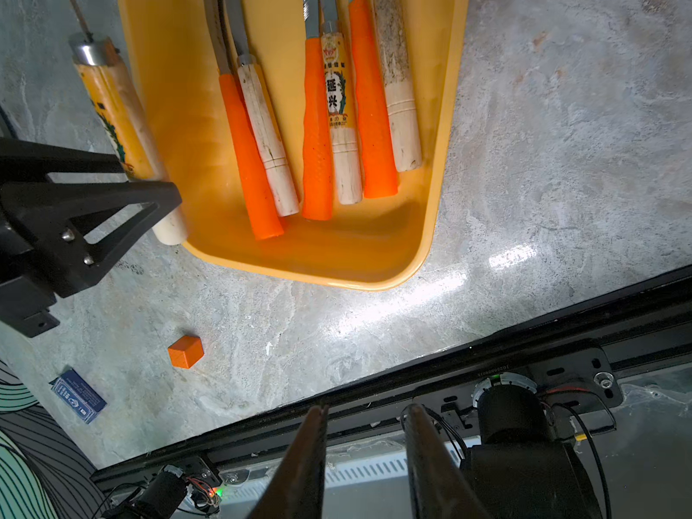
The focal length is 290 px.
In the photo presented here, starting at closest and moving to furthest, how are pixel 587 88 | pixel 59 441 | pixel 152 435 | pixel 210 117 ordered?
pixel 587 88, pixel 210 117, pixel 152 435, pixel 59 441

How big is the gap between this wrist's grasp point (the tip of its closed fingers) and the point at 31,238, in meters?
0.18

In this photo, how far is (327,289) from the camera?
34.1 centimetres

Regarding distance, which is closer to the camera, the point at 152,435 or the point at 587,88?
the point at 587,88

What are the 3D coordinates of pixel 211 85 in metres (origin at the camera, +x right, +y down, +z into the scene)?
(-0.132, -0.159, 0.292)

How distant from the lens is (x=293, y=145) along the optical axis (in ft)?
0.95

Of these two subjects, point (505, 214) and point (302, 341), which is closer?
point (505, 214)

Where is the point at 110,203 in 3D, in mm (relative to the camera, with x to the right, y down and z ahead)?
(-143, -32, 184)

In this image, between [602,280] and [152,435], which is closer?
[602,280]

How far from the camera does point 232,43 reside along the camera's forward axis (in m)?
0.27

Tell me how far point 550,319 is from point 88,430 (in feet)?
2.78

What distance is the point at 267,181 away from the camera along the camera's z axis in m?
0.28

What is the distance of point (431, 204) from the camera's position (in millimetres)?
202

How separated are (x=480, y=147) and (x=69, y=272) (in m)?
0.30

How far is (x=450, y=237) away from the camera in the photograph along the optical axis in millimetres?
278

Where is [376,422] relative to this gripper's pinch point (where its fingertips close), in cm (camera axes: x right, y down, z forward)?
(3.6, 15.1, 28.9)

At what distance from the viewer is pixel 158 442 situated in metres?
0.56

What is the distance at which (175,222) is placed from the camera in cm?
23.7

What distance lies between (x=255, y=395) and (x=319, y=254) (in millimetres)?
270

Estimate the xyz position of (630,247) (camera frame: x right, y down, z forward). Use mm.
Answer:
(243, -9, 236)

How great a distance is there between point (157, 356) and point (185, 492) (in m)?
0.26

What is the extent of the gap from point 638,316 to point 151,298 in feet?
1.89

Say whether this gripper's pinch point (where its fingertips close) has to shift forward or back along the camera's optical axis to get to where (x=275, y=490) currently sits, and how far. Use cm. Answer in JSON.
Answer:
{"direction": "back", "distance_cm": 3.1}

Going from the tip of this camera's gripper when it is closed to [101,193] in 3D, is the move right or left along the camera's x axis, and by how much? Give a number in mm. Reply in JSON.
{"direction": "left", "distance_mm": 149}

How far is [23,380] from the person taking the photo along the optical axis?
2.076ft

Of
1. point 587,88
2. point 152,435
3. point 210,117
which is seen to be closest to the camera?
point 587,88

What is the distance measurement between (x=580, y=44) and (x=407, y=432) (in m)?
0.28
